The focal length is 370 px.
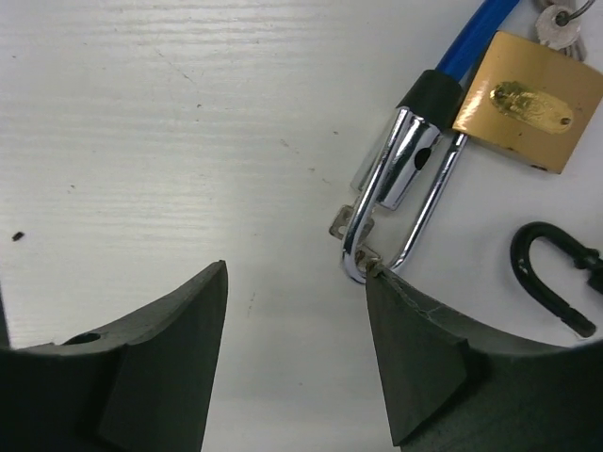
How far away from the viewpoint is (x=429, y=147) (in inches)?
6.07

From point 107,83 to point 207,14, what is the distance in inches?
2.19

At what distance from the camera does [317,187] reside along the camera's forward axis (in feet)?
0.589

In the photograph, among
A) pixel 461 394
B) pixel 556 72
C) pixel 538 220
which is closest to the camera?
pixel 461 394

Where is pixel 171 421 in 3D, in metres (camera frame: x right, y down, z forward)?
(-0.030, 0.044, 0.083)

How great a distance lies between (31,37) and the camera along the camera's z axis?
0.537 ft

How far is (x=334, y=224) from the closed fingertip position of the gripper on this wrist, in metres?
0.038

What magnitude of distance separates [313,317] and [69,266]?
12.8 centimetres

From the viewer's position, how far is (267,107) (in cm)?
17.1

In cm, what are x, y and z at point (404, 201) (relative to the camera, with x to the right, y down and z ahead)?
(5.1, -1.2, 18.2)

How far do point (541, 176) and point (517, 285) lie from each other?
0.057 metres

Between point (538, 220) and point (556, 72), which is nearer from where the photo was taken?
point (556, 72)

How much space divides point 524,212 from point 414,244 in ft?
0.191

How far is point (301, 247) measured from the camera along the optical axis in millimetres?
186

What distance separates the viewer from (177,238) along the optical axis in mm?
184

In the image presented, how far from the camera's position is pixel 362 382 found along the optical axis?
203 mm

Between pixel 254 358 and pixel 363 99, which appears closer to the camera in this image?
pixel 363 99

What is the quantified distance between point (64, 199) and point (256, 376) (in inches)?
5.29

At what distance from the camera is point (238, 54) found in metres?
0.166

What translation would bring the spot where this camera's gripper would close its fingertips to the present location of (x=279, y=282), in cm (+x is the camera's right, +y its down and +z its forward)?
(-1.0, 1.2, 4.0)

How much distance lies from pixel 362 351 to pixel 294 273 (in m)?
0.058

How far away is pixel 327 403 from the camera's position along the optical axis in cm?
20.5

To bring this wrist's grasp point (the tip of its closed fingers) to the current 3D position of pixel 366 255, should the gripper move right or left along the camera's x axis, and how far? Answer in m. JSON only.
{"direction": "right", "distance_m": 0.034}

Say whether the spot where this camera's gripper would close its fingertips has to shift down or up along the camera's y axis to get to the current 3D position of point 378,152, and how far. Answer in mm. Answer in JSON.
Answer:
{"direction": "up", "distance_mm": 49}

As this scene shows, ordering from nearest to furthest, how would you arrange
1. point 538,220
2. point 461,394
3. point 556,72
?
point 461,394 → point 556,72 → point 538,220

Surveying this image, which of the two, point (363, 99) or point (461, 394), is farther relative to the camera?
point (363, 99)

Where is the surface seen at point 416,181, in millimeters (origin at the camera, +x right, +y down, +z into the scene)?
(56, -22, 180)
